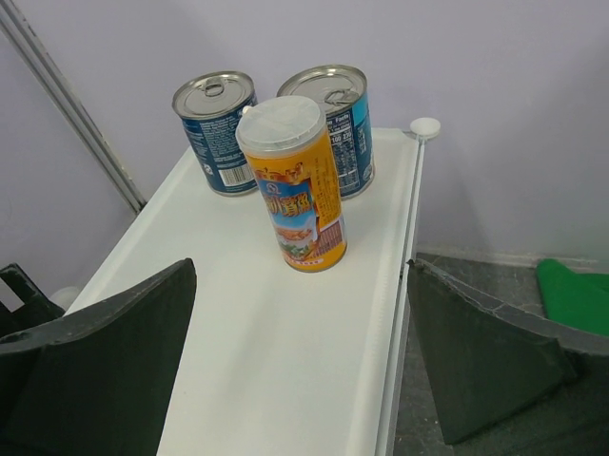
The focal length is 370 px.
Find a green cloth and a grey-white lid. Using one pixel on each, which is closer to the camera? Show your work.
Green cloth: pixel (576, 298), depth ≈ 55.8 cm
Grey-white lid: pixel (214, 94), depth ≈ 38.2 cm
Depths: 38.2 < 55.8
Closer: grey-white lid
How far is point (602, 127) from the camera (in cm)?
44.9
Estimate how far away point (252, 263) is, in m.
0.364
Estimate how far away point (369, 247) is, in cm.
34.7
